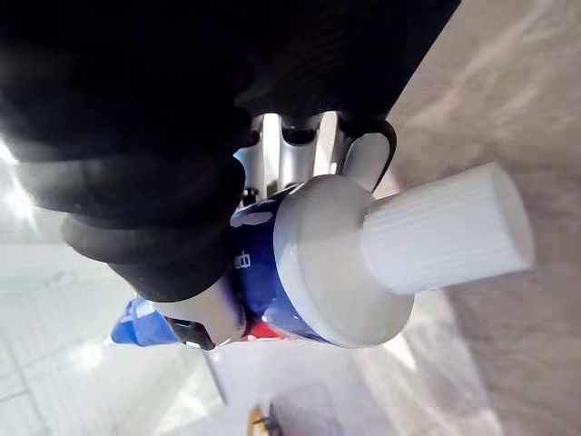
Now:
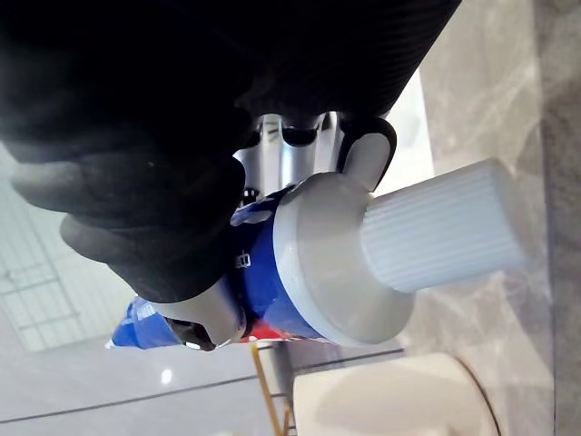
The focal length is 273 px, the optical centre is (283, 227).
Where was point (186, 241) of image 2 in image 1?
on the gripper
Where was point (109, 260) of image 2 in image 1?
on the gripper
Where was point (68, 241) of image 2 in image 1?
on the gripper
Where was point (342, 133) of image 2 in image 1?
on the gripper
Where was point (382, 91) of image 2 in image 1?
on the gripper
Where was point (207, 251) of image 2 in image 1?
on the gripper
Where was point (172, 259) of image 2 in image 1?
on the gripper
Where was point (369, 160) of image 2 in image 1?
on the gripper
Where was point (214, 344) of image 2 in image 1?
on the gripper
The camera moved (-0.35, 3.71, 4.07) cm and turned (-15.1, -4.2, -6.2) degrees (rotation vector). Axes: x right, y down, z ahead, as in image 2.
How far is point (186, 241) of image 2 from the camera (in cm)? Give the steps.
Match in image 1: it moves with the camera, so can't triangulate
Depth by eye ≈ 6.1 cm
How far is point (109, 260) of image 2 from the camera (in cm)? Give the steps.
Match in image 1: it moves with the camera, so can't triangulate
Depth by eye ≈ 6.1 cm
